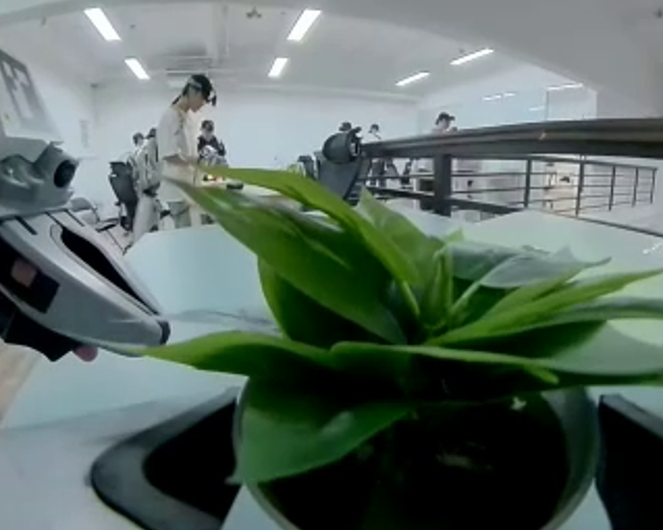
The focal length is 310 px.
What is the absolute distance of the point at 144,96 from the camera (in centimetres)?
608.0

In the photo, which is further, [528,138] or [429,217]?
[429,217]

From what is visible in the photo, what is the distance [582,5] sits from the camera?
246.4cm

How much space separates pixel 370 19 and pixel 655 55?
554.6 cm

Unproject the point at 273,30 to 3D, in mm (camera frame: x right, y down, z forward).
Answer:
(-1296, -4280, 5122)

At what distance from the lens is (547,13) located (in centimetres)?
245.1

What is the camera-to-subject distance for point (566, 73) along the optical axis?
2945 mm

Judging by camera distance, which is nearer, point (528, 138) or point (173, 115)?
point (528, 138)

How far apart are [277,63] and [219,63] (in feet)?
5.375

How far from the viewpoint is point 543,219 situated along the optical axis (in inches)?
17.82

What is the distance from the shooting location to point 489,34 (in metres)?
2.455

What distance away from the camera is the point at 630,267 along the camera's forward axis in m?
0.229

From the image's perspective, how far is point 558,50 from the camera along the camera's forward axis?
271.8 centimetres

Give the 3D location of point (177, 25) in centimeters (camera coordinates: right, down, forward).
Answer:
(-292.0, -402.6, 466.2)

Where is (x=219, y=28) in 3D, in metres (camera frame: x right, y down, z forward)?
(-2.236, -4.133, 4.897)

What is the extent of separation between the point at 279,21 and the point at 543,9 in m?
4.347

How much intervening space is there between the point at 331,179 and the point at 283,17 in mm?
5000

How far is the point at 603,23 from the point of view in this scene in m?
2.661

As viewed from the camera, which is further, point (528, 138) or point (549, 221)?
point (528, 138)

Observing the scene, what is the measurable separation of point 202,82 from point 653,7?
18.333 feet

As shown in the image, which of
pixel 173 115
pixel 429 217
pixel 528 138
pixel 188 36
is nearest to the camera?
pixel 528 138

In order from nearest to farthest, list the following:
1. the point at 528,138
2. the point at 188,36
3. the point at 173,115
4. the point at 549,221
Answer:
the point at 549,221 → the point at 528,138 → the point at 173,115 → the point at 188,36

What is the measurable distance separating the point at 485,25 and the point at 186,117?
9.490 feet
